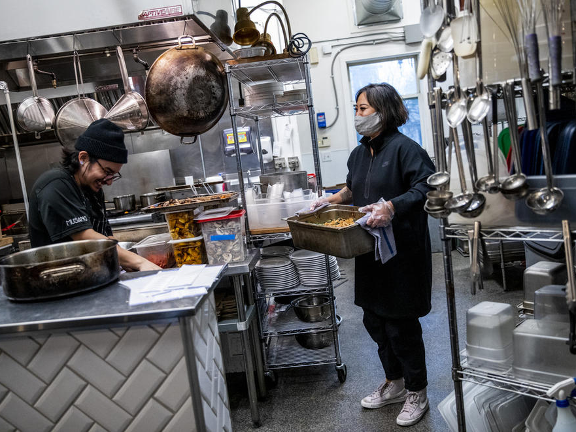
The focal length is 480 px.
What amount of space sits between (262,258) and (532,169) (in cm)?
188

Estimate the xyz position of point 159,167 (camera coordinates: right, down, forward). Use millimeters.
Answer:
(-1462, -549, 5480)

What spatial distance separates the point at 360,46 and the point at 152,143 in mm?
2947

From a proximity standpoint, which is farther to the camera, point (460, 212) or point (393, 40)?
point (393, 40)

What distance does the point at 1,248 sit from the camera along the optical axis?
154 inches

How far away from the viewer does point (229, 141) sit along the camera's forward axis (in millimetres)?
5020

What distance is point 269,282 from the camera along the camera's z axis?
9.69 ft

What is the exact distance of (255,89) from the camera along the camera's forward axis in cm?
312

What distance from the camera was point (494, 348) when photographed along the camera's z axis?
5.74 ft

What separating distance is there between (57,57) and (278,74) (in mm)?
1895

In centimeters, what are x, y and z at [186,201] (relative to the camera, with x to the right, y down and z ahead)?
(-55, -8, 259)

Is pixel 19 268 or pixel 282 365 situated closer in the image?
pixel 19 268

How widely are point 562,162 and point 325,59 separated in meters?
5.07

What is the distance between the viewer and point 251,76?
3.09m

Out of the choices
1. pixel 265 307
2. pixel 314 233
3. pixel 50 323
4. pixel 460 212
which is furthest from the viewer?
pixel 265 307

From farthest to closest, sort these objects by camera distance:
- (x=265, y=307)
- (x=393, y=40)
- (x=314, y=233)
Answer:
(x=393, y=40), (x=265, y=307), (x=314, y=233)

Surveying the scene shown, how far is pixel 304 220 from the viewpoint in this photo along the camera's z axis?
249 cm

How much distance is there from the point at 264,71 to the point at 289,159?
306cm

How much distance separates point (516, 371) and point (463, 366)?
0.63 feet

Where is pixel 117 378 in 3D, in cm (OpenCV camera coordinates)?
(-51, 49, 145)

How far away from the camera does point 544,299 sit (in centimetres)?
171

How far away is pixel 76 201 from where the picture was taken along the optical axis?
2.21m

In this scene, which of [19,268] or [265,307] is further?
[265,307]
